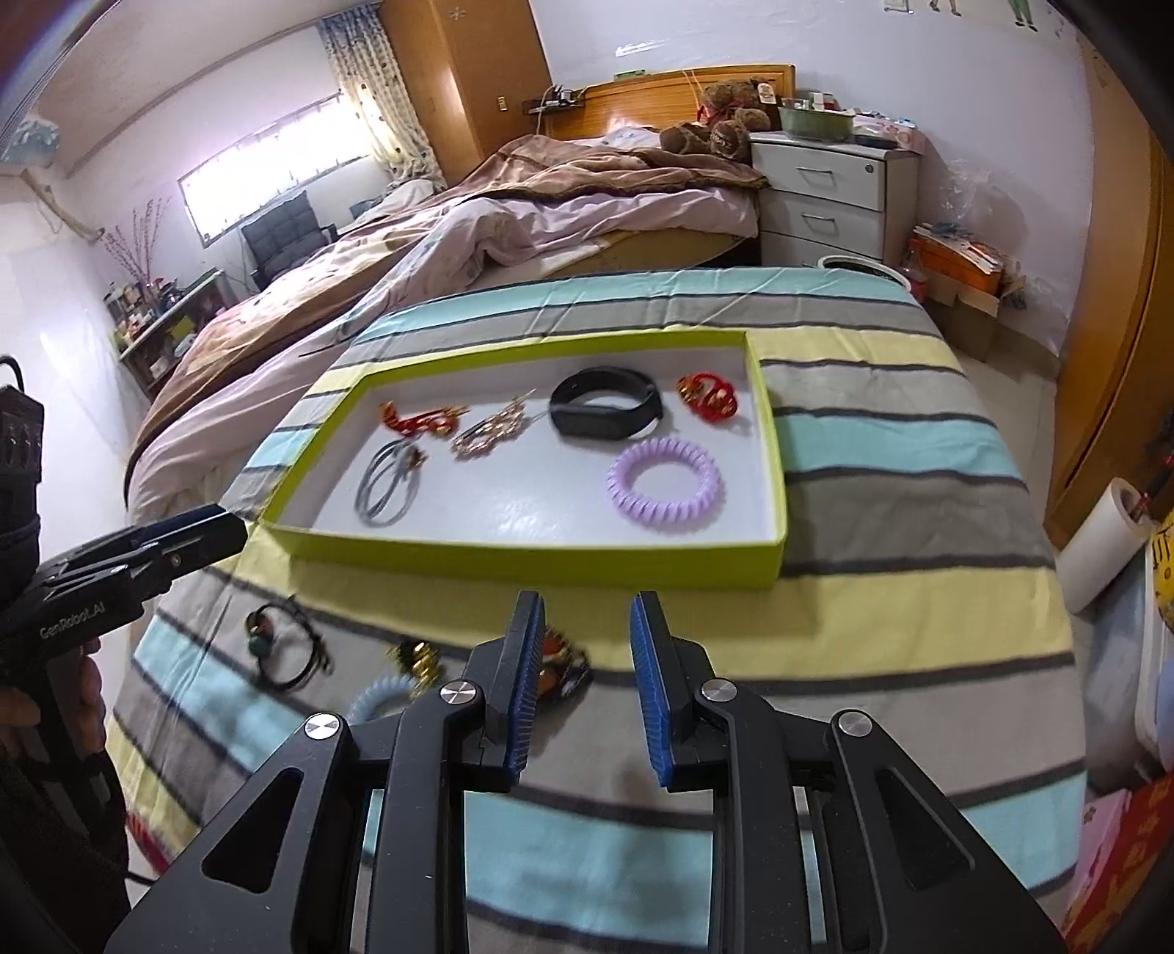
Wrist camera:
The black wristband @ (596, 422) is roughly 6 cm across.
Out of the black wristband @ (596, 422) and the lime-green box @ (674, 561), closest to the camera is the lime-green box.
